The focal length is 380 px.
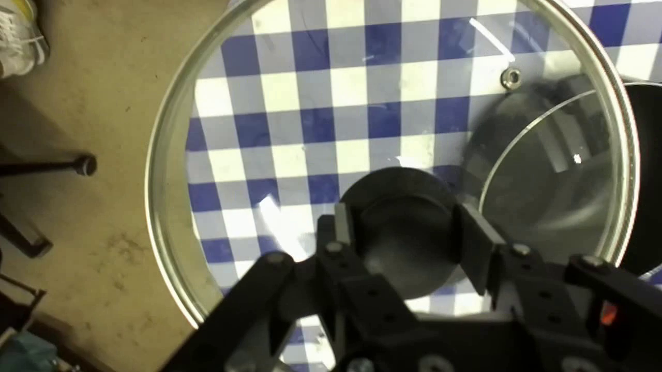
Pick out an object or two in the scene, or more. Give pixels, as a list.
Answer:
- pot (650, 180)

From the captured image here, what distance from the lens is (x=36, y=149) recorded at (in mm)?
1337

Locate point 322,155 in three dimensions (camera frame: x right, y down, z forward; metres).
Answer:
(-0.013, -0.041, 0.487)

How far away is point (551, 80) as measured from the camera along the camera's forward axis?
441mm

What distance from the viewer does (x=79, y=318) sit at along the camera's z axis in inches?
65.50

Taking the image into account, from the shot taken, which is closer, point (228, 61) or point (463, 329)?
point (463, 329)

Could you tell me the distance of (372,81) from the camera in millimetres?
446

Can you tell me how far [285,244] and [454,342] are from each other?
0.473 metres

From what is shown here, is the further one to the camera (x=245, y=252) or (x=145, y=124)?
(x=145, y=124)

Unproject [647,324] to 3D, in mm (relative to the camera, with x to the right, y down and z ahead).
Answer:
(82, 36, 98)

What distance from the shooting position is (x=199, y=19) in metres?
1.162

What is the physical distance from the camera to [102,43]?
1194 mm

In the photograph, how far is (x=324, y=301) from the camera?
11.9 cm

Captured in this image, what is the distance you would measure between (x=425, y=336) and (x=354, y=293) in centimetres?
2.2

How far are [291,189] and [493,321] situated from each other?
42.6 cm

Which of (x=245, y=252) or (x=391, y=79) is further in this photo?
(x=245, y=252)

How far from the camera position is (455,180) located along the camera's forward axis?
1.633ft

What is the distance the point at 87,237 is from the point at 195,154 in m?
1.287
